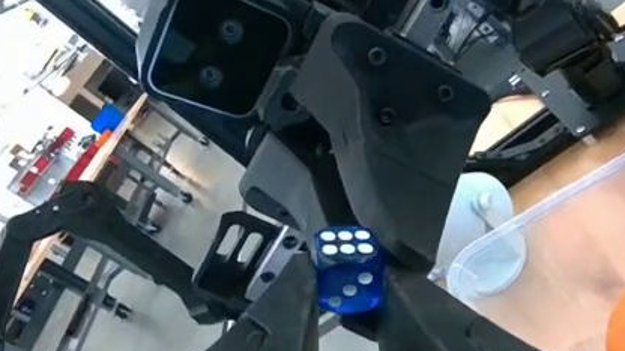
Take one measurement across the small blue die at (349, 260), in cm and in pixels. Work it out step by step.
True size: about 2.0 cm
Edges: (347, 227), (354, 313)
Apparent size = sqrt((354 - 347)^2 + (313 - 227)^2) = 86 px
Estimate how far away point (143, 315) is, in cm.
403.6
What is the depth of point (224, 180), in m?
4.215
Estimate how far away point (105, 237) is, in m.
0.687
